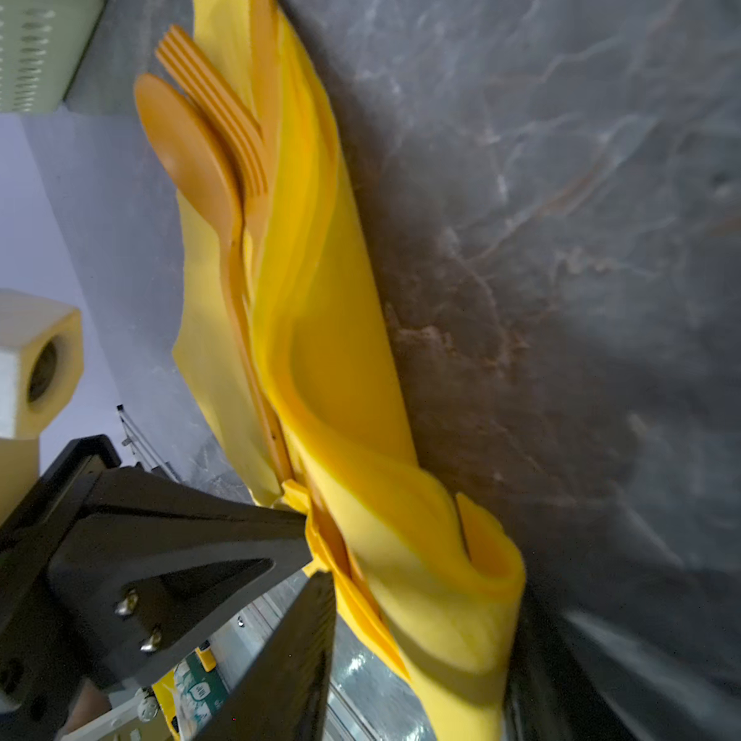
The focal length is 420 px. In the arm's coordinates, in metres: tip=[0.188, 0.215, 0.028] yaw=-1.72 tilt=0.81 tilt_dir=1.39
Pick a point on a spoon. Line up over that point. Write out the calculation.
Spoon: pixel (191, 147)
Going straight down, the gripper lands at: (410, 595)
Offset right in the picture ≈ -0.094 m
Offset up in the picture ≈ 0.086 m
Picture right, in the arm's axes = (cos(yaw), sin(yaw)) = (cos(-1.72), sin(-1.72)) = (-0.149, -0.989)
Picture up, in the arm's axes = (-sin(yaw), cos(yaw)) = (0.989, -0.149)
Move = offset right · picture right + offset up · picture up = -0.094 · (-0.149, -0.989) + 0.086 · (0.989, -0.149) = (0.099, 0.080) m
Goal = tip + move = (0.188, 0.215) + (0.099, 0.080) = (0.287, 0.295) m
Distance to move = √(0.099² + 0.080²) = 0.127 m
Already lined up (within 0.02 m)? 0.127 ≥ 0.02, so no
